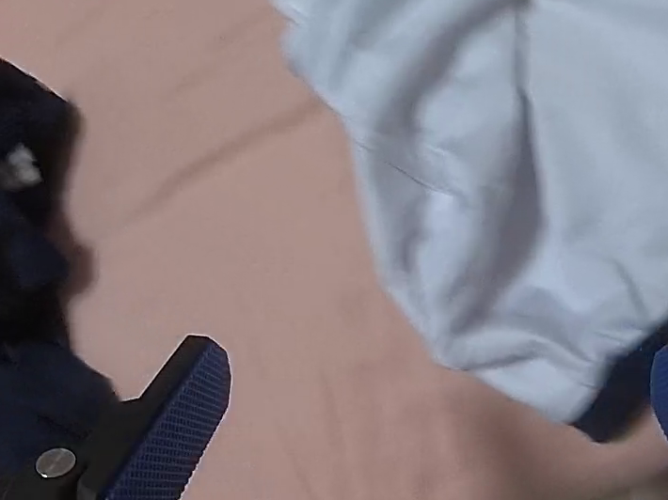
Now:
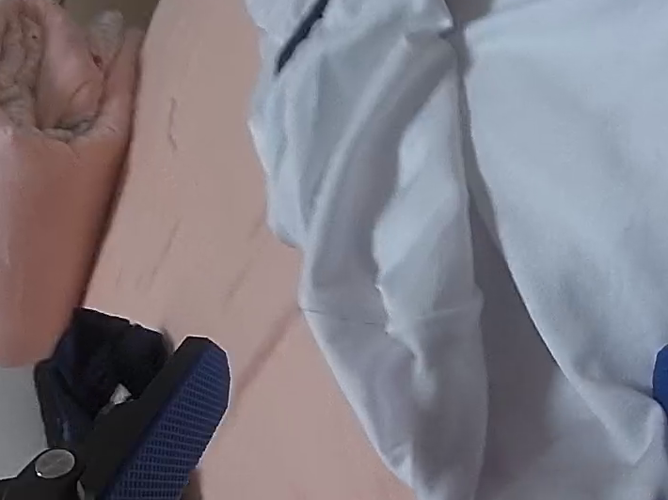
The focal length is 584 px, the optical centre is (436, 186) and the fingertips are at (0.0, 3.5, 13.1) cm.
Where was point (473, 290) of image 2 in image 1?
[509, 175]
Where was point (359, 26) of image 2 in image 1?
out of view
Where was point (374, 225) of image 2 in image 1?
[422, 97]
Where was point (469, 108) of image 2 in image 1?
[524, 40]
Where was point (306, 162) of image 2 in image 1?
[364, 18]
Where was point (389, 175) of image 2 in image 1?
[443, 63]
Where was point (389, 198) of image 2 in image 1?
[440, 81]
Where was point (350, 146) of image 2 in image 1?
[425, 27]
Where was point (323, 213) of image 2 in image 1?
[384, 72]
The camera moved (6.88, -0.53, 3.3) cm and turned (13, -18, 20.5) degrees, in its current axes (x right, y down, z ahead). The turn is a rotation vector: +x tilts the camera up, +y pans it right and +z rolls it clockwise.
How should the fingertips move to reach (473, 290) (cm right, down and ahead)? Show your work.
Same point in image 1: (509, 175)
Lens distortion: small
Corrected for the turn = (509, 175) rotated by (-13, 18, -20.5) degrees = (725, 249)
Shift in x = 725 - 473 = 252 px
Pixels from centre = 725 - 436 = 289 px
Depth = (focal length × move right - pixels from centre × move ahead) / shift = (584 × 6.88 - 289 × 3.3) / 252 = (4017.92 - 953.7) / 252 = 3064.22 / 252 = 12.2 cm
Right of the camera = (x - centre x) × depth / focal length = (473 - 436) × 12.2 / 584 = 0.8 cm
Down from the camera = (y - centre y) × depth / focal length = (290 - 186) × 12.2 / 584 = 2.2 cm
Offset = (right, down, depth) - fingertips = (0.8, 2.2, 12.2) - (0.0, 3.5, 13.1) = (0.8, -1.3, -0.9) cm
Between the fingers? maybe
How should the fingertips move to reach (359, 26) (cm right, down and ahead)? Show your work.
Same point in image 1: out of view, so can't triangulate
Depth ≈ 16.8 cm
Right of the camera = (x - centre x) × depth / focal length = (359 - 436) × 16.8 / 584 = -2.2 cm
Down from the camera = (y - centre y) × depth / focal length = (26 - 186) × 16.8 / 584 = -4.6 cm
Offset = (right, down, depth) - fingertips = (-2.2, -4.6, 16.8) - (0.0, 3.5, 13.1) = (-2.2, -8.1, 3.7) cm
Between the fingers? no
